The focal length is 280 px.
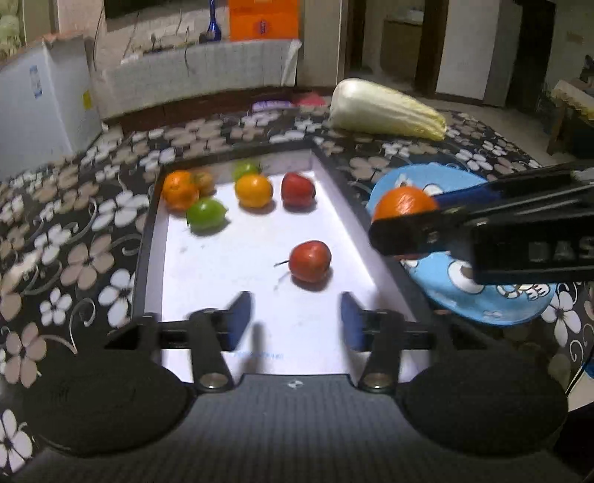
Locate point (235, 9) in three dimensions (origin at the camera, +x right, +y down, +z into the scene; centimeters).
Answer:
(-34.9, -128.5, 117.8)

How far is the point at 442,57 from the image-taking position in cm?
198.5

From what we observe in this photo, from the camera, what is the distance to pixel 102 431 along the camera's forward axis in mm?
35

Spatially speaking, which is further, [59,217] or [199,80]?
[199,80]

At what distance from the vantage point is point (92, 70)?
4.450 feet

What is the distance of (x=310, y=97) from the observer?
72.93 inches

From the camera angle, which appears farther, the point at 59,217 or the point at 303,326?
the point at 59,217

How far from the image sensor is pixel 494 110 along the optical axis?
240.7cm

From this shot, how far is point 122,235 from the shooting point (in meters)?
0.251

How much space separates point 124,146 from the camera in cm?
40.8

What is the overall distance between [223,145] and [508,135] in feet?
8.571

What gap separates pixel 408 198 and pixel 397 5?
3850mm

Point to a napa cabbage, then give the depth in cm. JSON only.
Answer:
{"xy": [386, 110], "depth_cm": 38.1}

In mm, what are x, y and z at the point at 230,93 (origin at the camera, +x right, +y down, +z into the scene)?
(-406, -868, 1529)

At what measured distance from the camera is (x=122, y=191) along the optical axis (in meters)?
0.310

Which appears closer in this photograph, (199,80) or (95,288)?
(95,288)

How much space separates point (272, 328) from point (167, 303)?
0.085m

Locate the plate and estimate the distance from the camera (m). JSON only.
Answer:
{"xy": [479, 301], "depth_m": 0.190}

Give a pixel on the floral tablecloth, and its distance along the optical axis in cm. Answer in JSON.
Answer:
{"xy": [74, 238], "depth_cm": 24.6}

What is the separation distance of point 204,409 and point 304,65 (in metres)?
2.239

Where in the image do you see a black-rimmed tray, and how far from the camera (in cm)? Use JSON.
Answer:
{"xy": [147, 238], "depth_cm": 19.8}
